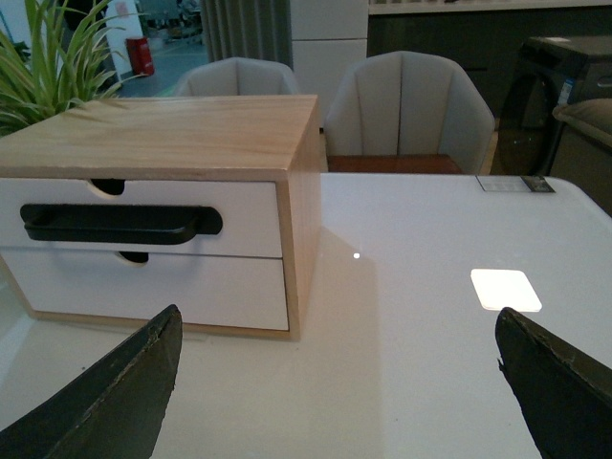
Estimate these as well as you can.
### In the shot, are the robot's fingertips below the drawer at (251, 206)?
yes

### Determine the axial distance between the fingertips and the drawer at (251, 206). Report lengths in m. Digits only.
0.23

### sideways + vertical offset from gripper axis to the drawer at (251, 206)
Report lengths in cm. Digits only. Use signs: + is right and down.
-6, 8

